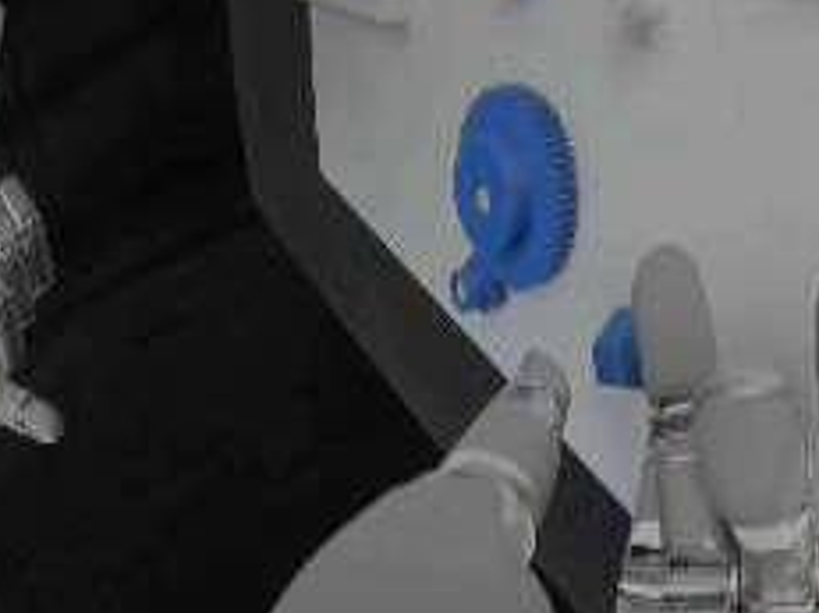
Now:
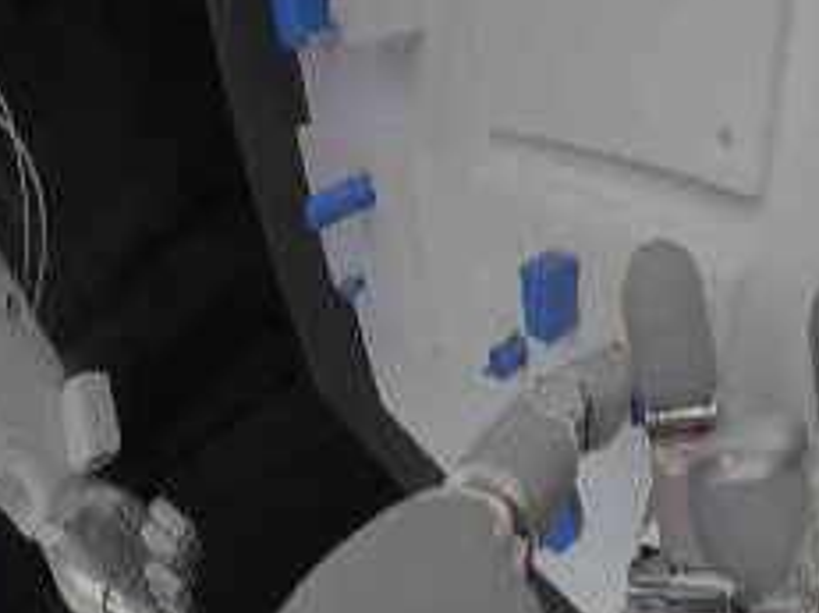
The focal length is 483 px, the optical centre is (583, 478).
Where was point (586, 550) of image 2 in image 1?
[565, 286]
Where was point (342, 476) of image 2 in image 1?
[269, 317]
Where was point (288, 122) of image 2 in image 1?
out of view
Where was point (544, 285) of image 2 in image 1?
out of view
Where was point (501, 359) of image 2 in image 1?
out of view
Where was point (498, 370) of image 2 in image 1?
out of view
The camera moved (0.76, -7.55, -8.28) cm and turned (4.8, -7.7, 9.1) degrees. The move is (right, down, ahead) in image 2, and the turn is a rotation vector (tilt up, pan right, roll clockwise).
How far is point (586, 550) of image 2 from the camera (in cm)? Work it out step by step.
Same point in image 1: (565, 286)
Lens distortion: too large to triangulate
Depth ≈ 26.5 cm
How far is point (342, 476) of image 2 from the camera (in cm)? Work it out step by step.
Same point in image 1: (269, 317)
Lens distortion: too large to triangulate
Depth ≈ 87.0 cm
